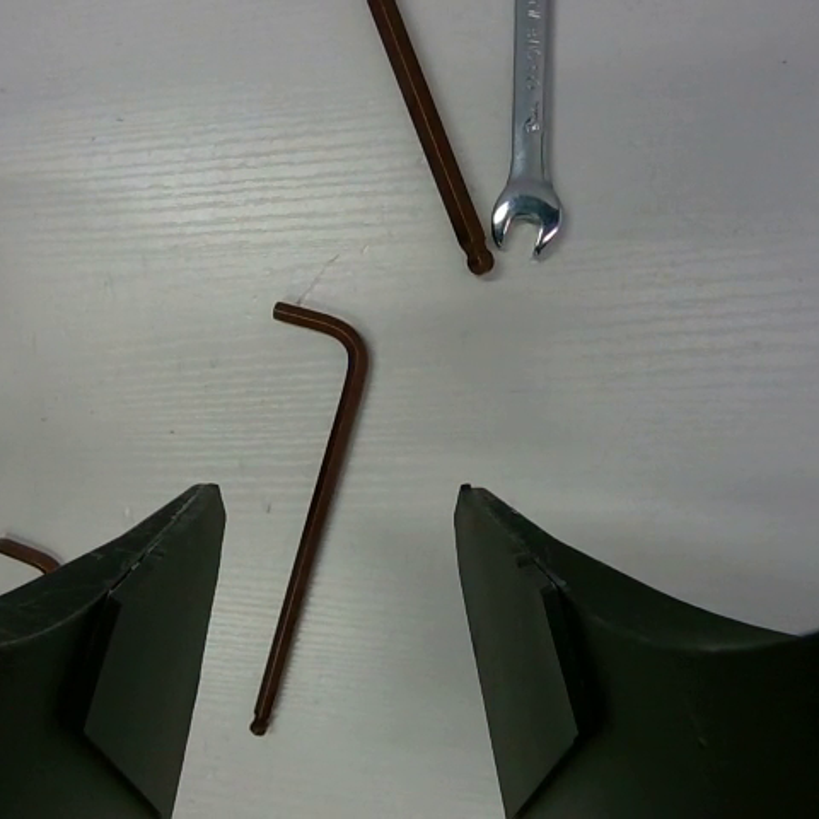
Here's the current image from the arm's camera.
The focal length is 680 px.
Side of the hex key near (430, 128) the gripper is on (as seen in the image): left
In image coordinates, the gripper lies on the following side of the wrench near (529, 120): left.
